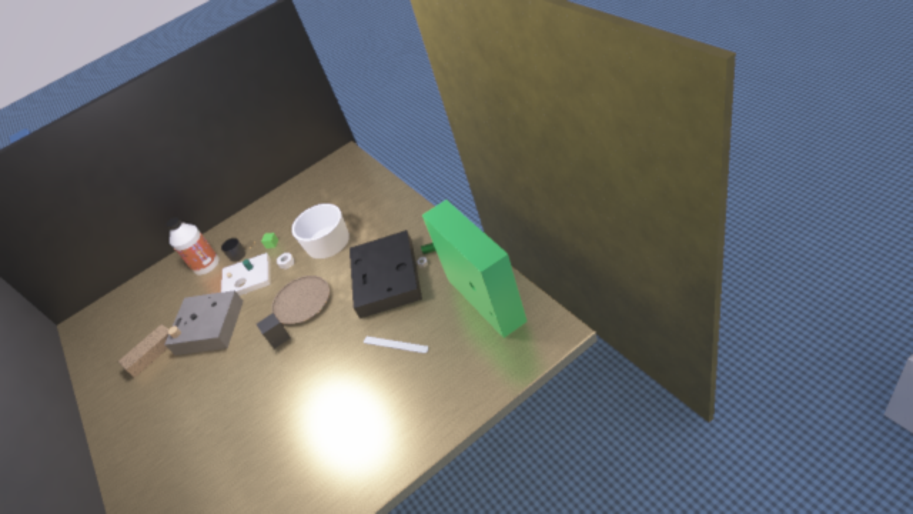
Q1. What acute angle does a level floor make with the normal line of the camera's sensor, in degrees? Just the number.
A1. 44

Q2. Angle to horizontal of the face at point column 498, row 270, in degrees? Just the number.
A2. 89

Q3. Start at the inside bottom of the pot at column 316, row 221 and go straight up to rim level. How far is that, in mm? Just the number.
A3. 63

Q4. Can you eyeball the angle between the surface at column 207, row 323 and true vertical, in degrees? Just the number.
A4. 90

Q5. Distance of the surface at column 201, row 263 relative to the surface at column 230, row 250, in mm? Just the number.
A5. 77

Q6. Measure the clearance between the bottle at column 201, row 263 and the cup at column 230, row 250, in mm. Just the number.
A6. 28

